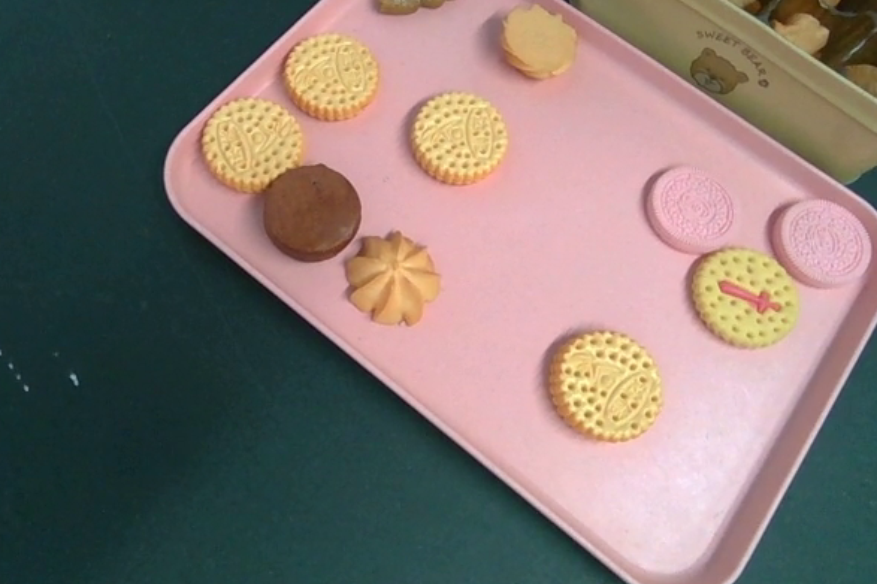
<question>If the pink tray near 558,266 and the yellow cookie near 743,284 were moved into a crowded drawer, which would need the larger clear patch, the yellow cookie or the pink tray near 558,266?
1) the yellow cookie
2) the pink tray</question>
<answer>2)</answer>
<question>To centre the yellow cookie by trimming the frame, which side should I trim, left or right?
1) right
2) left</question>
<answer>2)</answer>
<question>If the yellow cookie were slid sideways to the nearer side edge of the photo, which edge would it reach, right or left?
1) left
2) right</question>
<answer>2)</answer>
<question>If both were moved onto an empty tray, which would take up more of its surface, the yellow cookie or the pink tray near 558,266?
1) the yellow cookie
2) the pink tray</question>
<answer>2)</answer>
